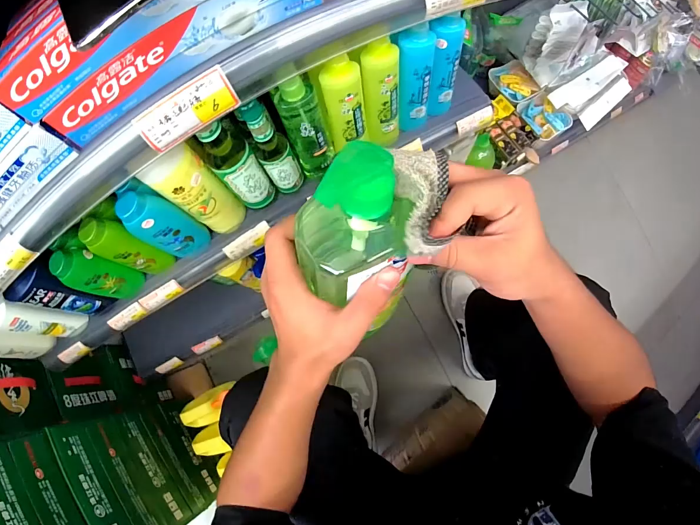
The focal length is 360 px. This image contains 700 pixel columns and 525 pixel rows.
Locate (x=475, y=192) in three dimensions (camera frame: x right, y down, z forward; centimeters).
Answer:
(8.0, -4.4, 21.6)

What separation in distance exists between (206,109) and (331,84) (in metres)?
0.151

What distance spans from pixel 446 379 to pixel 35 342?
85.4cm

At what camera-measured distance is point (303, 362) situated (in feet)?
0.931

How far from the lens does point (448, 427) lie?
2.046 feet

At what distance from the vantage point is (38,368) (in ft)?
1.534

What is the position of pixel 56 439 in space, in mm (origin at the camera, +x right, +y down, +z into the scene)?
(-448, 279, 368)

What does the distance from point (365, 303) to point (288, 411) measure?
130 mm

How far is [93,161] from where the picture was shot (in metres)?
0.209

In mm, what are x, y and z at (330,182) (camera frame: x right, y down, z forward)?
(-10, -43, 191)

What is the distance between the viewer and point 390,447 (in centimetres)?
75.5

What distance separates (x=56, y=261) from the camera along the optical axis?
0.310m

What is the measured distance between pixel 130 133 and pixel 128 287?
0.316 m

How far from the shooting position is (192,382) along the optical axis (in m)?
0.856

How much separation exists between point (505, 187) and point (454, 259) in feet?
0.192

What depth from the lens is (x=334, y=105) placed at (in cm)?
35.2

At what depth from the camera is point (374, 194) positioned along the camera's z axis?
0.700 feet
